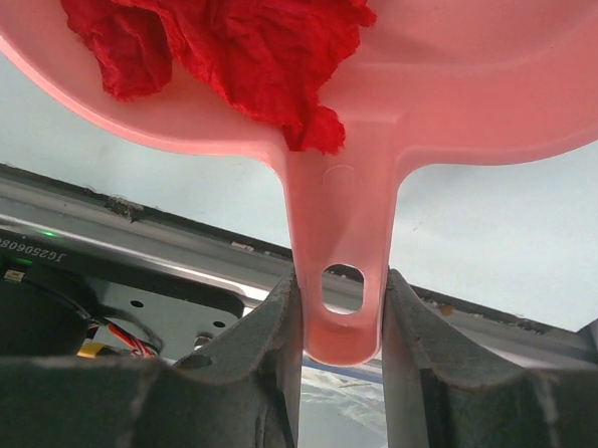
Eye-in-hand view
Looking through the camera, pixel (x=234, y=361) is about 74 mm away.
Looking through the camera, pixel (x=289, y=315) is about 100 mm away.
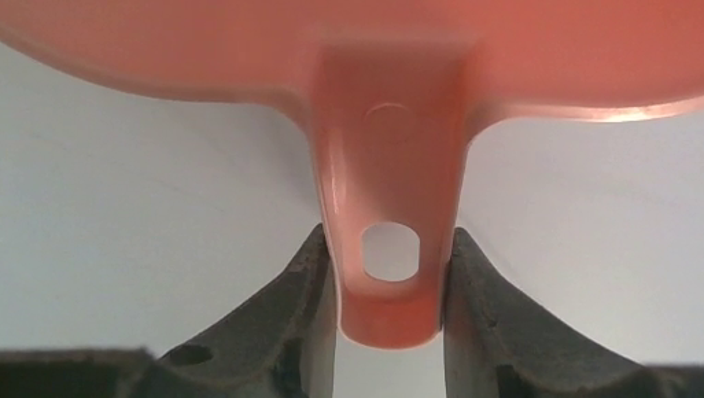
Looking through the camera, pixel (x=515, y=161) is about 147 mm away.
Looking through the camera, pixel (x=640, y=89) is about 96 mm away.
